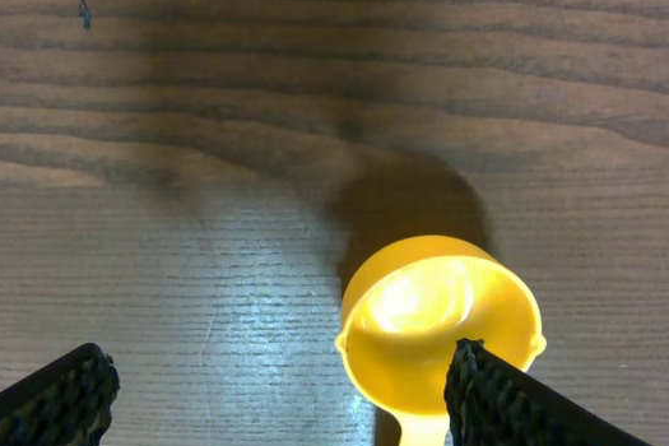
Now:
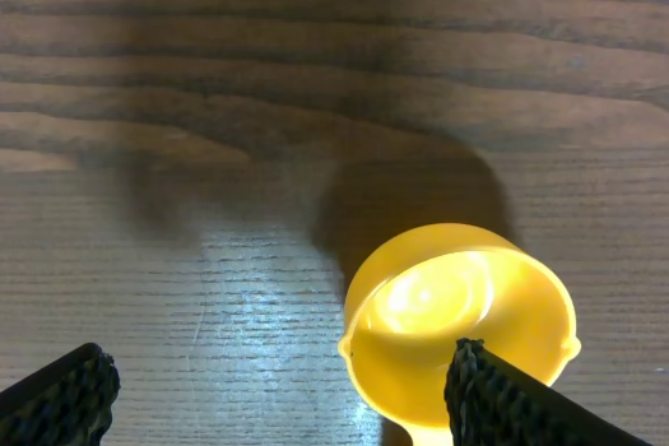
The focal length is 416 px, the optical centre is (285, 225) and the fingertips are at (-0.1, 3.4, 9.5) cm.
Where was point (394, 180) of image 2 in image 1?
[386, 196]
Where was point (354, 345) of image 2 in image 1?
[350, 342]
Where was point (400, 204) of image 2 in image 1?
[391, 217]
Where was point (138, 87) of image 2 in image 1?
[159, 113]
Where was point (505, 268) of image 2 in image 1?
[483, 276]
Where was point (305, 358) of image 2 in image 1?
[306, 355]
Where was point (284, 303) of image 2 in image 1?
[287, 304]
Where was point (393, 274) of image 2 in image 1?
[384, 279]
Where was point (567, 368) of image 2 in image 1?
[538, 364]
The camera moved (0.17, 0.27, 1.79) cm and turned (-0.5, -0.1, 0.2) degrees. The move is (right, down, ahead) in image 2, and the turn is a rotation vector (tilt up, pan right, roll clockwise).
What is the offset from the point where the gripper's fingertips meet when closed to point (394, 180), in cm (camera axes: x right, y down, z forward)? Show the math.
In image 1: (386, 196)
Lens distortion: small
With the camera's turn undone = (386, 196) rotated by (0.5, 0.1, -0.2) degrees = (387, 192)
Parallax in y = 192 - 180 = 12 px
Pixels from centre = 192 - 225 = -33 px
Depth = (focal length * move down - pixels from centre * move ahead) / parallax = (416 * 0.27 - (-33) * 1.79) / 12 = (112.32 - (-59.07)) / 12 = 171.39 / 12 = 14.3 cm
Right of the camera = (x - centre x) * depth / focal length = (394 - 285) * 14.3 / 416 = 3.7 cm
Down from the camera = (y - centre y) * depth / focal length = (180 - 225) * 14.3 / 416 = -1.5 cm
Offset = (right, down, depth) - fingertips = (3.7, -1.5, 14.3) - (-0.1, 3.4, 9.5) = (3.8, -4.9, 4.8) cm
If I closed now, would that point be between the fingertips? no
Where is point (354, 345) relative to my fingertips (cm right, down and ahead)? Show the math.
In image 1: (350, 342)
Lens distortion: small
With the camera's turn undone = (350, 342) rotated by (0.5, 0.1, -0.2) degrees = (351, 338)
Parallax in y = 338 - 345 = -7 px, too small to triangulate
Depth by eye: about 12.3 cm
Right of the camera = (x - centre x) * depth / focal length = (354 - 285) * 12.3 / 416 = 2.0 cm
Down from the camera = (y - centre y) * depth / focal length = (345 - 225) * 12.3 / 416 = 3.5 cm
Offset = (right, down, depth) - fingertips = (2.0, 3.5, 12.3) - (-0.1, 3.4, 9.5) = (2.1, 0.1, 2.8) cm
If I closed now, would that point be between the fingertips? no
